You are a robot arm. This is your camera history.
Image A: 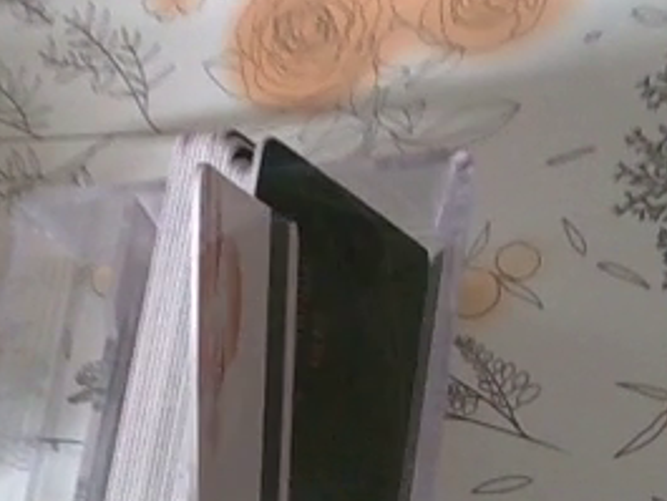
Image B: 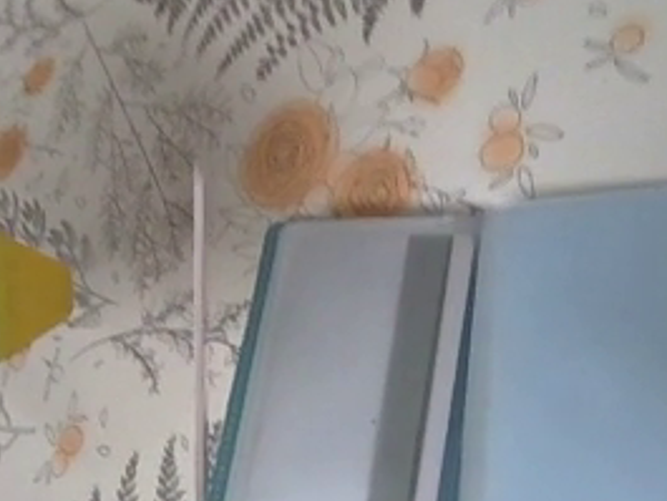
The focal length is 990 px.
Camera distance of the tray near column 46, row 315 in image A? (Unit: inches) ~9.5 inches
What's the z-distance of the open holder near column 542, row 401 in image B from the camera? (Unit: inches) ~9.4 inches
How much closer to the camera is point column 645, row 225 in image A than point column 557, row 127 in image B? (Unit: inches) 3.2 inches
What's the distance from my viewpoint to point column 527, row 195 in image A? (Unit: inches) ~8.1 inches
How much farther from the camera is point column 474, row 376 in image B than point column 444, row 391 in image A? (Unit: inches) 2.1 inches
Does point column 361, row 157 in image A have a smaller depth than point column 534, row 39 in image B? yes
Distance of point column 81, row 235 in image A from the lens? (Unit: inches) ~9.7 inches
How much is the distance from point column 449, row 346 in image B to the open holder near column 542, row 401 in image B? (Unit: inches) ~1.2 inches
